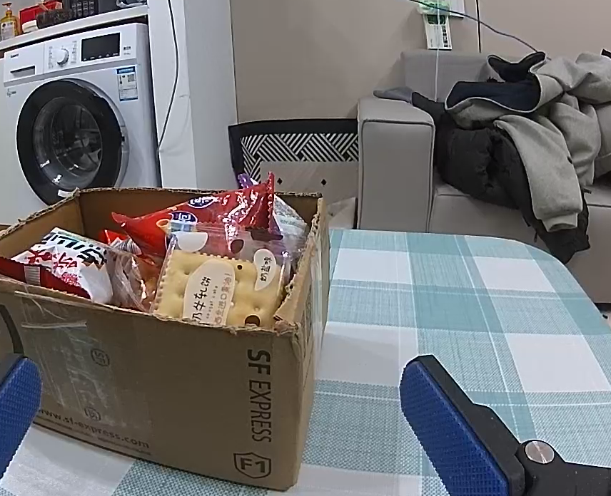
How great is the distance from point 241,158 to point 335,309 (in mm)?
1986

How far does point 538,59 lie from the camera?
1.386 m

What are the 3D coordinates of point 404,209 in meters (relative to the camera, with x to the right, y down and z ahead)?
(0.303, -0.113, 1.306)

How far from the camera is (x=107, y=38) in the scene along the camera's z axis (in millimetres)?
1395

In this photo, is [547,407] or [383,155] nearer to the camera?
[547,407]

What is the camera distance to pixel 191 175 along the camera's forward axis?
1.618m

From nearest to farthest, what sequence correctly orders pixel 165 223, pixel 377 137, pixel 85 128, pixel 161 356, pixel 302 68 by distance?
1. pixel 161 356
2. pixel 165 223
3. pixel 377 137
4. pixel 85 128
5. pixel 302 68

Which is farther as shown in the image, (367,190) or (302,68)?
(302,68)

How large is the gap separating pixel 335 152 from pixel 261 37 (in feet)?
2.509

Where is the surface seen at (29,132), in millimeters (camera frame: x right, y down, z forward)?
(-1149, -496, 1538)

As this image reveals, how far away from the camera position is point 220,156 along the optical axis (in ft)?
6.593

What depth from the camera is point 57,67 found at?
1452mm

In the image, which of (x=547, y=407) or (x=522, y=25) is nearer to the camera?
(x=547, y=407)

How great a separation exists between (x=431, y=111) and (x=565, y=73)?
523mm

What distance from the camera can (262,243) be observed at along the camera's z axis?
0.808 ft

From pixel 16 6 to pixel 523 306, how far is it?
331.2 centimetres

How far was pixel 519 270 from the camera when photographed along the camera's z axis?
0.486 metres

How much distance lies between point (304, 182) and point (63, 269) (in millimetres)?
2102

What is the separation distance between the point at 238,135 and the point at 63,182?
968 millimetres

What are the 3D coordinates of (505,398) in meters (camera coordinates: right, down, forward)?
(0.153, 0.109, 0.288)

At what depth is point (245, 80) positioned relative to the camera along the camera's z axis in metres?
2.301

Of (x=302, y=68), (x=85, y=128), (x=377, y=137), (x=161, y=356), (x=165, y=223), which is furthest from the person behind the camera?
(x=302, y=68)

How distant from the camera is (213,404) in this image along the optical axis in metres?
0.194
